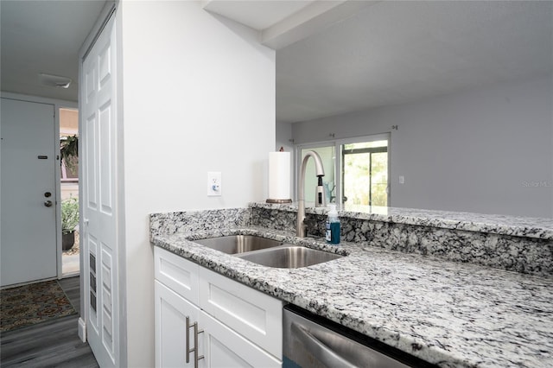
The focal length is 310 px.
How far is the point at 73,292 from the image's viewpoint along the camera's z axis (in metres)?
3.27

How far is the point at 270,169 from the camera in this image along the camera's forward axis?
71.1 inches

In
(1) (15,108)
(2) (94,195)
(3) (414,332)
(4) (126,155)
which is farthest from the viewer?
(1) (15,108)

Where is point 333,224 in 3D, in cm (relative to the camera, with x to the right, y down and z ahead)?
(24, 17, 130)

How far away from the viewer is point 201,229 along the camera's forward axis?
1.68m

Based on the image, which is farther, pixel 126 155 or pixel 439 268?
pixel 126 155

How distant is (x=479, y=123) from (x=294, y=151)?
3.68 m

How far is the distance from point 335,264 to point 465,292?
37cm

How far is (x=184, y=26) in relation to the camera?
63.5 inches

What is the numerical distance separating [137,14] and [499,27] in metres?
2.75

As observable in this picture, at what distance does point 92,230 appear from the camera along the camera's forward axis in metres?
2.04

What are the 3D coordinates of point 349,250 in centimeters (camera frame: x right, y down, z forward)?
(28, 26, 120)

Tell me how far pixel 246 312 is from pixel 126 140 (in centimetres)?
99

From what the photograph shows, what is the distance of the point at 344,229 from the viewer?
1.40 m

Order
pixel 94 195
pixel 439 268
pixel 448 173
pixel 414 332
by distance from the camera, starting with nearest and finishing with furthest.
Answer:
pixel 414 332, pixel 439 268, pixel 94 195, pixel 448 173

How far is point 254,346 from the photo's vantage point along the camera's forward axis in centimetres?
89

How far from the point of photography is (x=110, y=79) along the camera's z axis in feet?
5.30

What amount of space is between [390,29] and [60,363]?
3.41 meters

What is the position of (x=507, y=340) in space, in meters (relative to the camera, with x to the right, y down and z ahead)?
(0.40, 0.27, 0.53)

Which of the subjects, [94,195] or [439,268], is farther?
[94,195]

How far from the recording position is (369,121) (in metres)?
5.65

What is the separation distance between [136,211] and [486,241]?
1.43 meters

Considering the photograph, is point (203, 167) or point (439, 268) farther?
point (203, 167)
